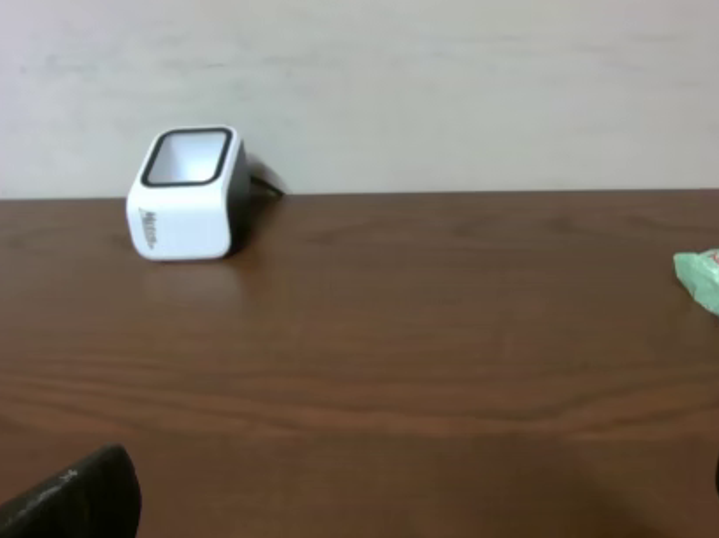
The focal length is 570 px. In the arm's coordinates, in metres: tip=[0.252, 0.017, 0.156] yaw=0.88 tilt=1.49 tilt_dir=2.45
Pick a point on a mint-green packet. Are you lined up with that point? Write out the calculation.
Mint-green packet: at (718, 272)
Where the gripper would land if lowered vertically: below the image
Offset right in the image ≈ 0.210 m
Offset up in the image ≈ 0.289 m
Image right, in the arm's axes = (cos(yaw), sin(yaw)) = (cos(0.88), sin(0.88)) = (0.637, 0.771)
Image up, in the arm's axes = (-sin(yaw), cos(yaw)) = (-0.771, 0.637)
Move = offset right × image right + offset up × image up = 0.210 × (0.637, 0.771) + 0.289 × (-0.771, 0.637) = (-0.089, 0.346) m
New position = tip + move = (0.252, 0.017) + (-0.089, 0.346) = (0.163, 0.363) m
Distance to move = √((-0.089)² + 0.346²) = 0.357 m
Lined up (within 0.02 m)? 0.357 ≥ 0.02, so no
